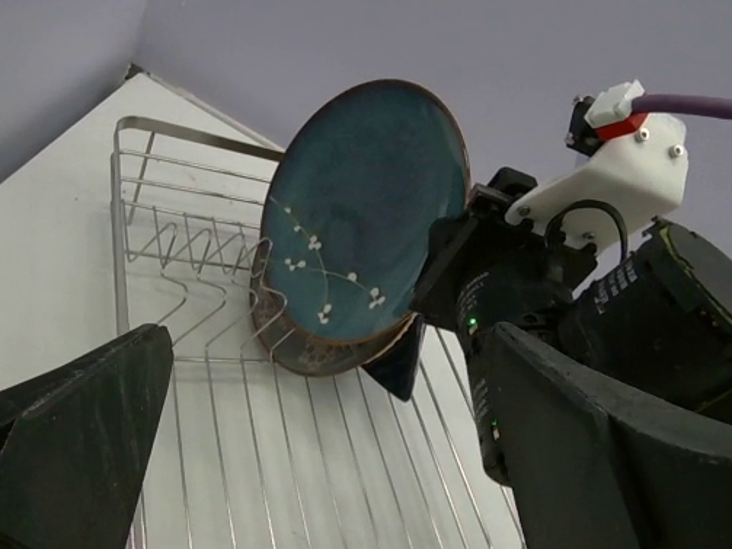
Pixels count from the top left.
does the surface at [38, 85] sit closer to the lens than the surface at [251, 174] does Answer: Yes.
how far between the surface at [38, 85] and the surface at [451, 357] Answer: 0.516 m.
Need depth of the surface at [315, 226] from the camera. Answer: 0.483 m.
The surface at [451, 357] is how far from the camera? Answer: 0.667 m.
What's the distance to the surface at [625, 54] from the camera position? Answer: 0.641 m.
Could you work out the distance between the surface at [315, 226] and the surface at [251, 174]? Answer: 0.244 m.
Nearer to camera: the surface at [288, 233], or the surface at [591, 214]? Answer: The surface at [591, 214].
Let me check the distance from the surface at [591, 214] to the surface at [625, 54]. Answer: 0.470 m.
